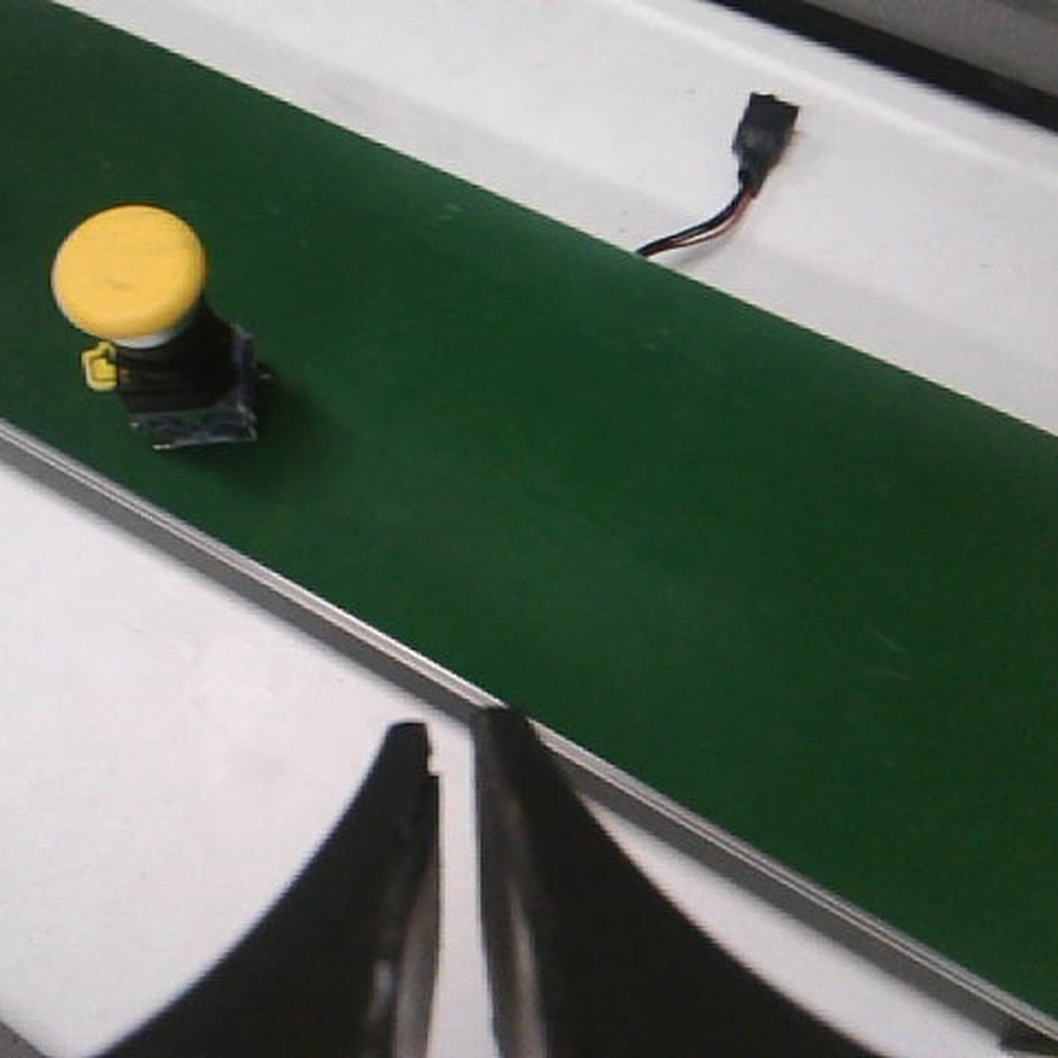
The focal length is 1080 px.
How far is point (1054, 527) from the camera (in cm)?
30.5
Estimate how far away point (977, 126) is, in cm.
43.9
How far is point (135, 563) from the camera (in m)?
0.39
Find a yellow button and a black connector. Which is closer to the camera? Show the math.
Yellow button: at (131, 270), depth ~ 26.5 cm
Black connector: at (768, 122), depth ~ 42.9 cm
Comparison: 26.5 < 42.9
Closer: yellow button
